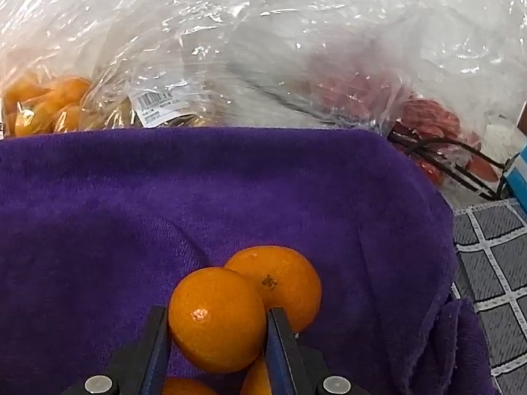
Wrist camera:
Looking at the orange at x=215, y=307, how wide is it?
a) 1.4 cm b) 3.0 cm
b
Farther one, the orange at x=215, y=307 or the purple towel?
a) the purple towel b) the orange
a
